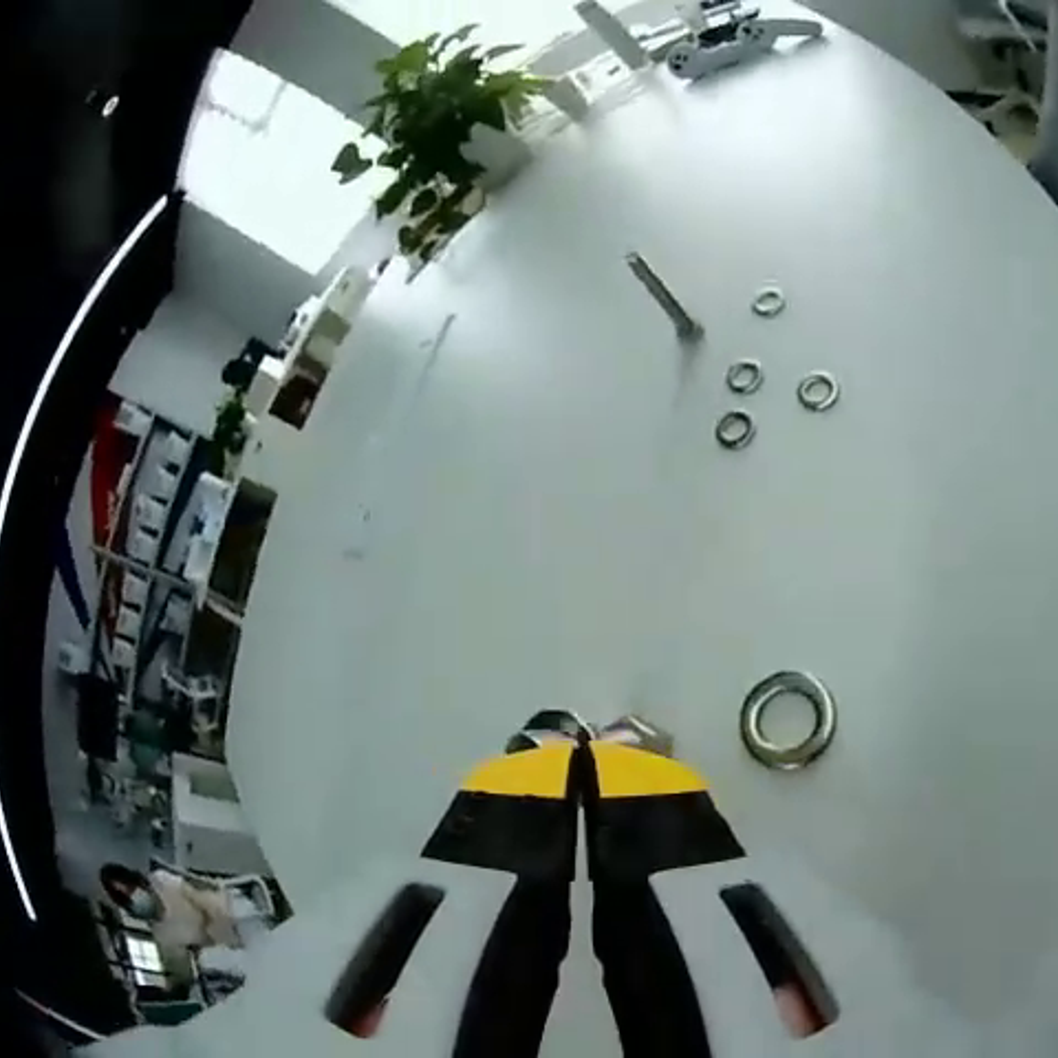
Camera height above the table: 0.177 m
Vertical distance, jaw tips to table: 0.074 m
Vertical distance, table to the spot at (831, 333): 0.000 m
